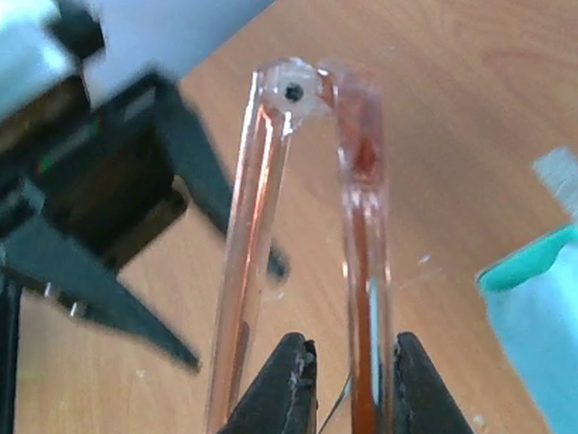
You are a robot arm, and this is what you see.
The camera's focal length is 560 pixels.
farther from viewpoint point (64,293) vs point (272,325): point (272,325)
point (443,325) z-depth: 31.8 cm
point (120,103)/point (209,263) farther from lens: point (209,263)
